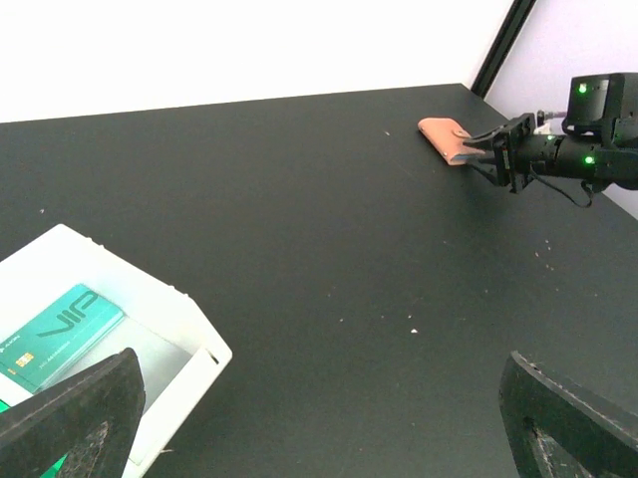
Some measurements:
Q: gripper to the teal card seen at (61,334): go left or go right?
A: To line up with the teal card seen at (61,334), the gripper must shift left.
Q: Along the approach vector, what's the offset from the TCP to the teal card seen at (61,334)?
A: The forward offset of the teal card seen at (61,334) from the gripper's fingertips along the gripper's axis is 19.2 cm.
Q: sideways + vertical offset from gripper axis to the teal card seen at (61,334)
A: Aligning the claw with the teal card seen at (61,334) in the gripper's own frame takes 22.7 cm to the left and 14.5 cm down.
